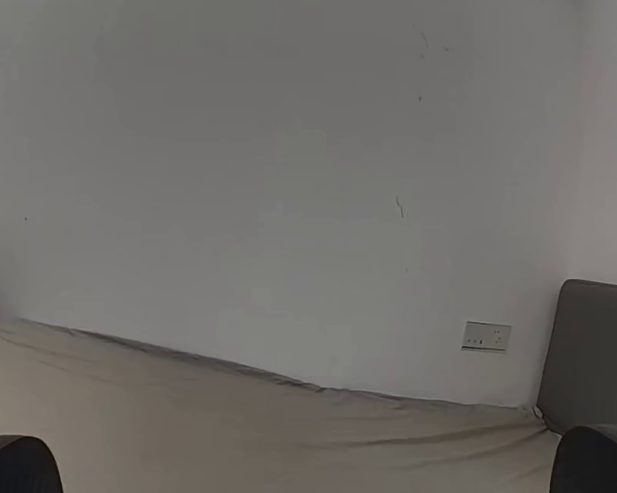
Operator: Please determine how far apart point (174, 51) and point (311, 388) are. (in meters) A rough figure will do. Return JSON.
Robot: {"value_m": 1.29}
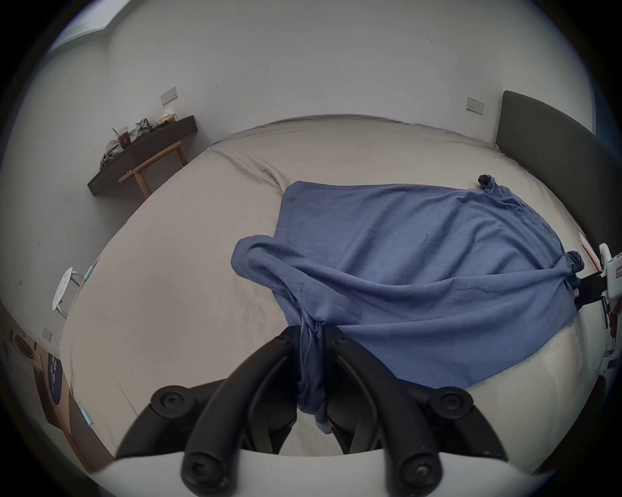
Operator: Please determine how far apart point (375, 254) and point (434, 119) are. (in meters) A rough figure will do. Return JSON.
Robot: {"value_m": 1.32}
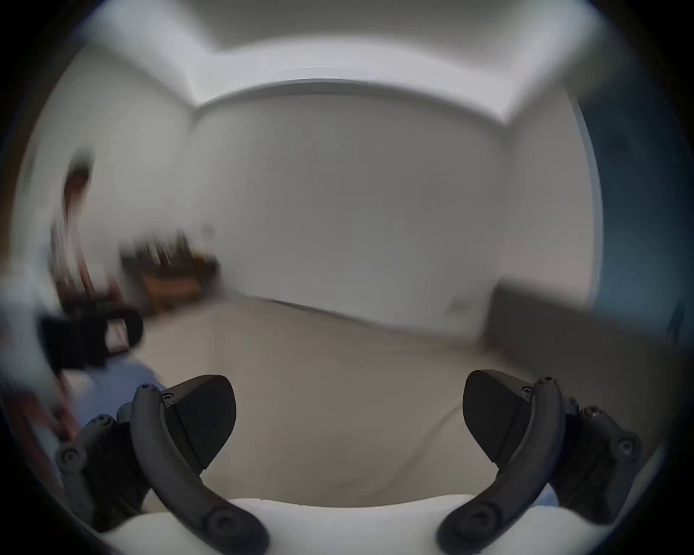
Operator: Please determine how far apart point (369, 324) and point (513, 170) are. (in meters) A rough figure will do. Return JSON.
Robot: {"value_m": 1.58}
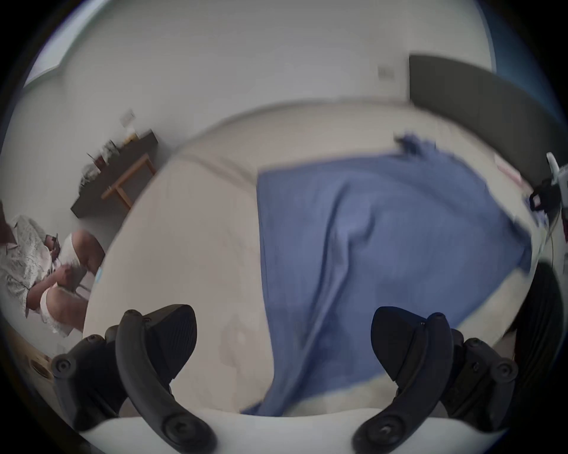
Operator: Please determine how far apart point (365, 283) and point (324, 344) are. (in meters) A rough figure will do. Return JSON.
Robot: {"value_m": 0.10}
